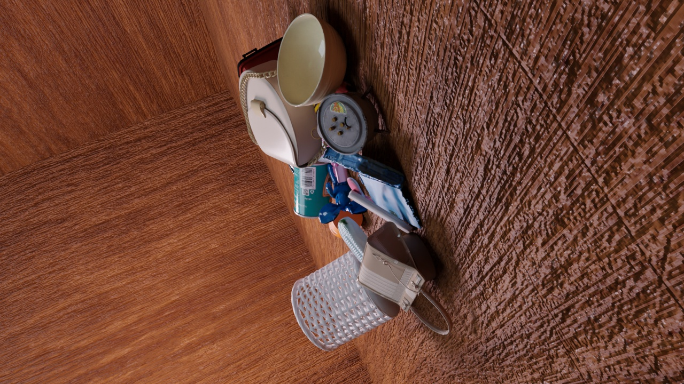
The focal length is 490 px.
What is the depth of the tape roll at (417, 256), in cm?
89.7
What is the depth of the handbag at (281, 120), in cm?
100.4
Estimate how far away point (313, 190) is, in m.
1.19
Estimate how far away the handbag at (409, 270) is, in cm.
87.4
